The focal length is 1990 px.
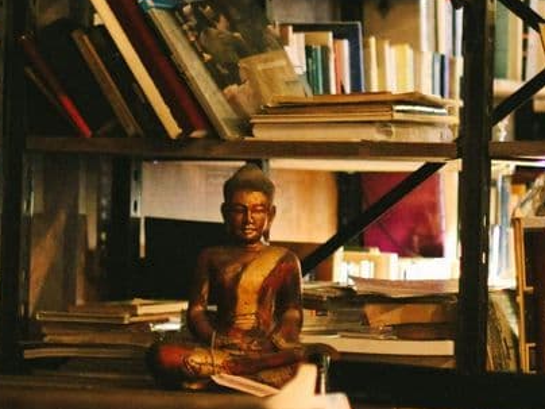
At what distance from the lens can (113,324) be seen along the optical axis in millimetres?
3517

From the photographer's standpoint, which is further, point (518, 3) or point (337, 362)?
point (518, 3)

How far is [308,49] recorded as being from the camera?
4250 millimetres

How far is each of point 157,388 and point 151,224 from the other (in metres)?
0.71

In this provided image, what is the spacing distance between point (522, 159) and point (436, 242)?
1.39m

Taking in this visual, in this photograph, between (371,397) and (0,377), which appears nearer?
(371,397)

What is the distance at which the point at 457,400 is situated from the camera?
276cm

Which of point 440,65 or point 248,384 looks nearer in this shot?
point 248,384

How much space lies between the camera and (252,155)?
11.4 feet

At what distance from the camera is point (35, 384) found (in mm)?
3381

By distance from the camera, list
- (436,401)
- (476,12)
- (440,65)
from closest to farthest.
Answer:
(436,401) → (476,12) → (440,65)

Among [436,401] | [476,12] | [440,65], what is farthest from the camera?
[440,65]

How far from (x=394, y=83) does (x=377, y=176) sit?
0.72 feet

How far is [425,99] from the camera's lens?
341cm

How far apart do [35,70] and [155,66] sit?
9.8 inches

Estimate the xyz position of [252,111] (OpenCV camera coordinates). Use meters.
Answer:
(-0.03, -0.17, 3.53)

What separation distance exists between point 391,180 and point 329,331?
3.91 feet

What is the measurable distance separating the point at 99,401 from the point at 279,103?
1.77m

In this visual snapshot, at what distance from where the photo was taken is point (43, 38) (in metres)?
3.65

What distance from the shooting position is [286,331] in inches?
124

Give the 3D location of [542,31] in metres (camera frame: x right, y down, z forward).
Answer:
(0.45, -0.29, 3.29)

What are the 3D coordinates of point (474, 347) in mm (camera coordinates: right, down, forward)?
(331, 234, 3255)

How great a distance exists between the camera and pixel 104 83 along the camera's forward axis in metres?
3.61
